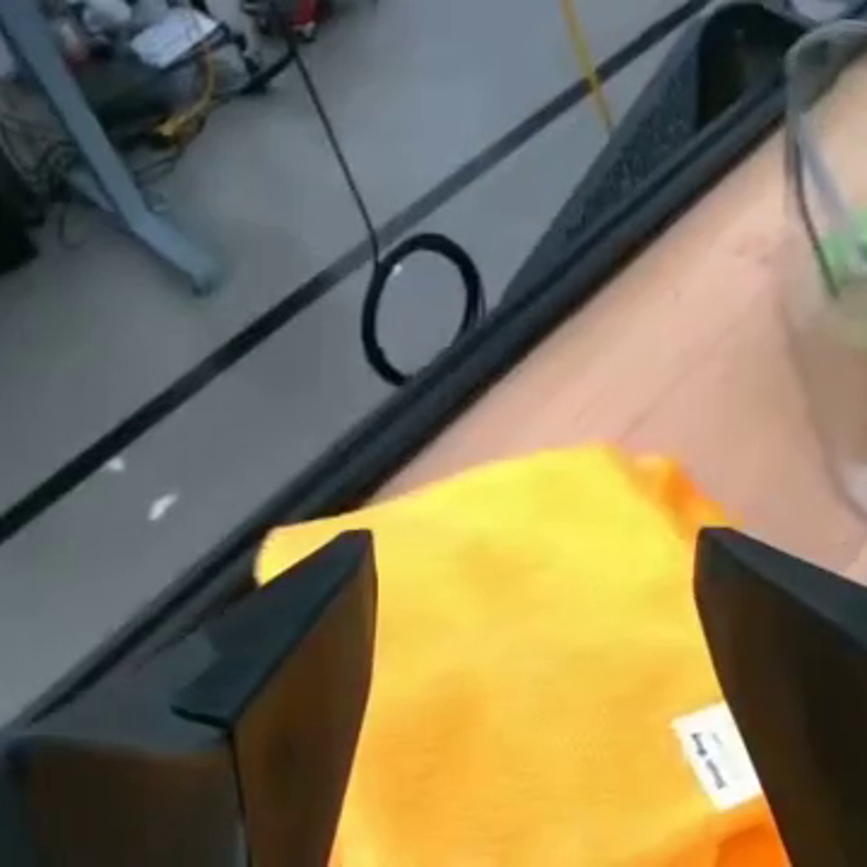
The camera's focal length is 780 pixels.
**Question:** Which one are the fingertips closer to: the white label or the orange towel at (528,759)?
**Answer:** orange towel

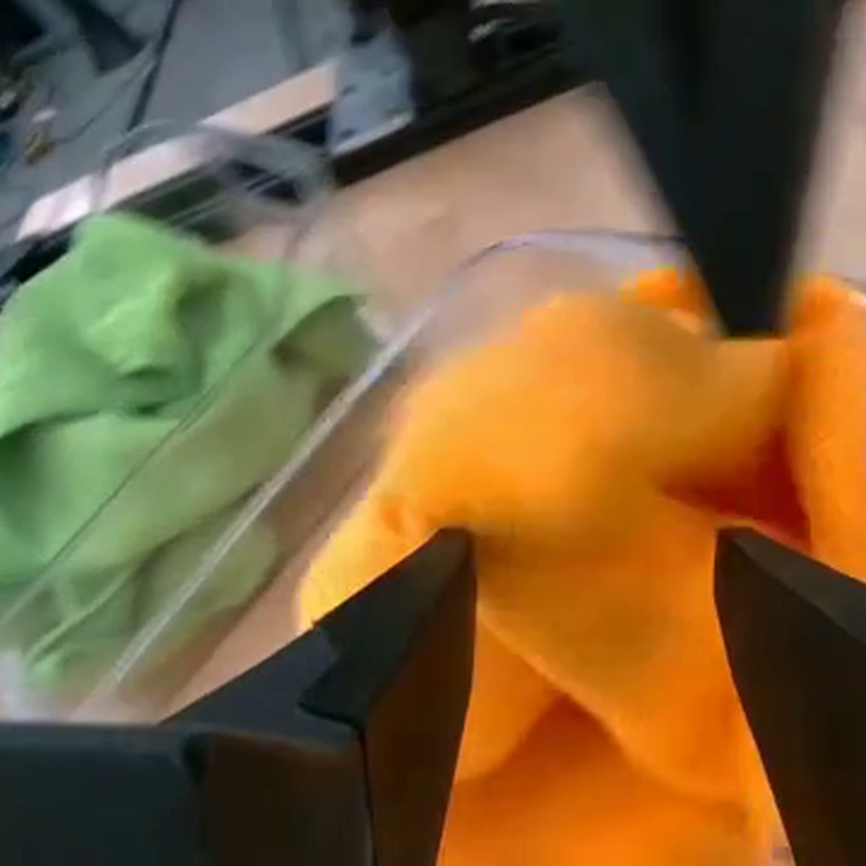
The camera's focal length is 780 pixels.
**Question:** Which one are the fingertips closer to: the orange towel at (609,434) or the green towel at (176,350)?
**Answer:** orange towel

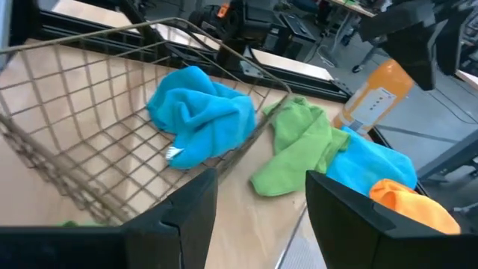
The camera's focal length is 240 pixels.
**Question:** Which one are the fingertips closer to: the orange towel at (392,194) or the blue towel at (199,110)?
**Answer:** blue towel

